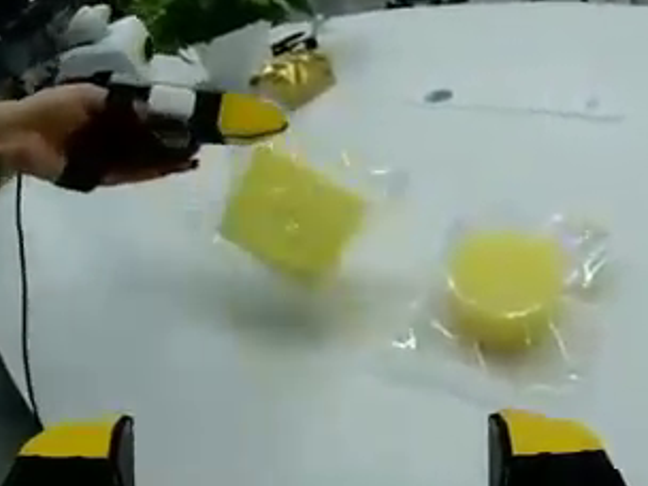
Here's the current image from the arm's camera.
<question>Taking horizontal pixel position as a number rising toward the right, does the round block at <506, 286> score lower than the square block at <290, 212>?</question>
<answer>No</answer>
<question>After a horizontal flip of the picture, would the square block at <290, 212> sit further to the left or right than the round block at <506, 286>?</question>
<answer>Right</answer>
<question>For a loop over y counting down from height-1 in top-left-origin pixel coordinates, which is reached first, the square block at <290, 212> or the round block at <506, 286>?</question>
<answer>The round block</answer>
